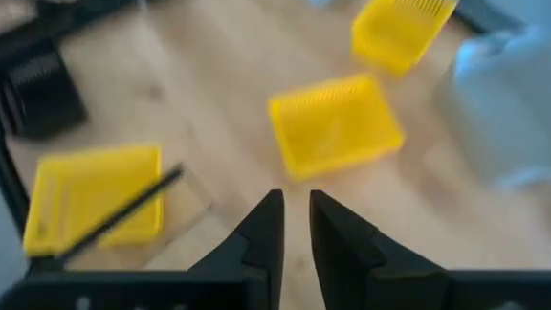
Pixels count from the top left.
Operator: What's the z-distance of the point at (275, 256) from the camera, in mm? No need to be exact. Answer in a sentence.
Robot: The camera is separated from the point at (275, 256) by 64 mm.
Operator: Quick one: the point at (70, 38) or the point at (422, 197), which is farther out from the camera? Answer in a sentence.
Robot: Of the point at (422, 197) and the point at (70, 38), the one with the larger depth is the point at (70, 38).
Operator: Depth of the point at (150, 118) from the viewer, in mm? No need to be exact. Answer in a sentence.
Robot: The range from the camera to the point at (150, 118) is 480 mm.
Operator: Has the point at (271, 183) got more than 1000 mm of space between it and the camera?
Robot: No
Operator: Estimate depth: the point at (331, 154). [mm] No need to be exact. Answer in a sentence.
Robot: Along the camera's viewing axis, the point at (331, 154) is 443 mm out.
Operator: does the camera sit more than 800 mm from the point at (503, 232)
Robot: No
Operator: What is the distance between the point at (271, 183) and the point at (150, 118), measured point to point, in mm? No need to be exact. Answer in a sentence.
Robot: A string stretched from the point at (271, 183) to the point at (150, 118) would measure 217 mm.
